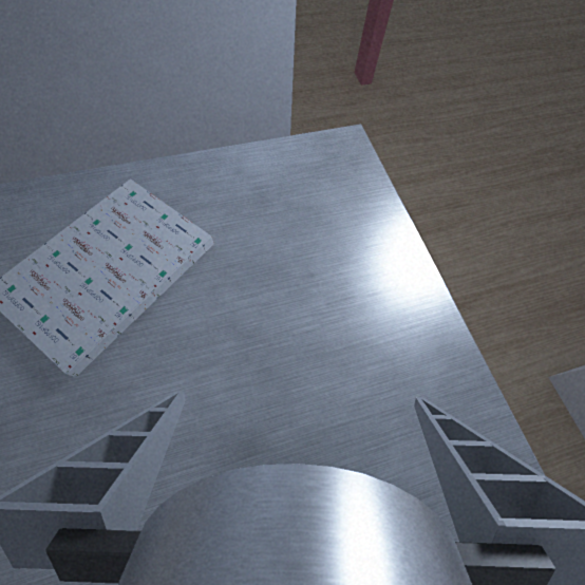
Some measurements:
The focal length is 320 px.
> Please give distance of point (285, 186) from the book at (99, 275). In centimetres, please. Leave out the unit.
22.9
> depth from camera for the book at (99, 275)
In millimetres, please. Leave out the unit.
323
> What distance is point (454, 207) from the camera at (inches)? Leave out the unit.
63.5
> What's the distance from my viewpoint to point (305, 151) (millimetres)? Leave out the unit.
427
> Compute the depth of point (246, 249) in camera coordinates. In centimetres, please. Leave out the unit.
36.1
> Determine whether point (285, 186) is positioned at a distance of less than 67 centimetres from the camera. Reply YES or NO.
YES
